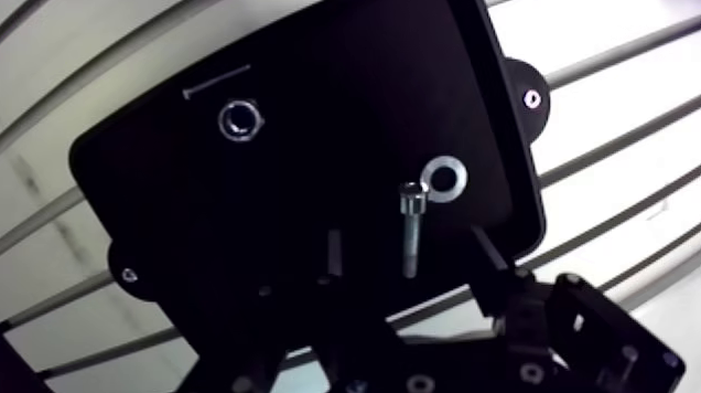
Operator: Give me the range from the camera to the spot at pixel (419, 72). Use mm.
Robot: 176 millimeters
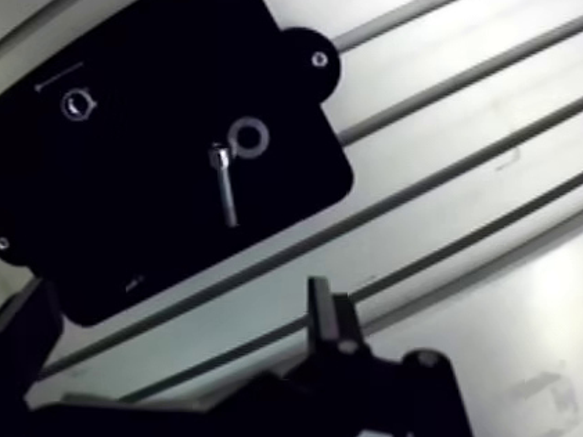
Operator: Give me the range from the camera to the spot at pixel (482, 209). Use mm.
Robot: 330 millimeters
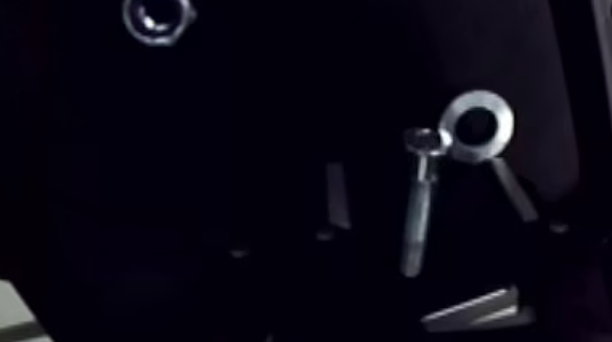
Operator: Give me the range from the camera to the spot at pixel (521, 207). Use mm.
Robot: 147 millimeters
